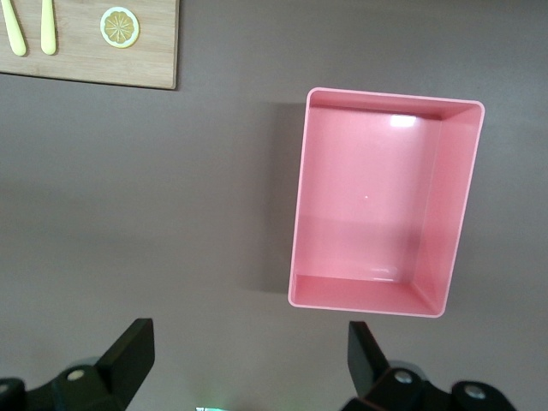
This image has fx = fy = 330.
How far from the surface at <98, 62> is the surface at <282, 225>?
16.0 inches
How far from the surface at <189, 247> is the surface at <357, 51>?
17.1 inches
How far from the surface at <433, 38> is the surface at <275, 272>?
18.5 inches
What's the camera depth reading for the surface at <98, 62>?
20.9 inches
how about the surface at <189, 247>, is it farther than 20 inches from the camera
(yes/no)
Yes
